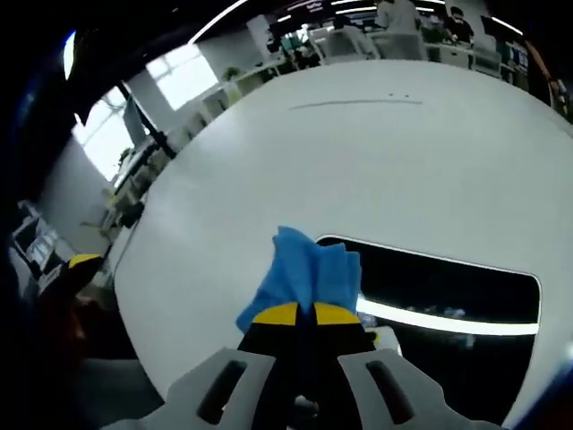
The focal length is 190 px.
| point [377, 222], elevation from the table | 0.0 cm |
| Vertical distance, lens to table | 13.9 cm |
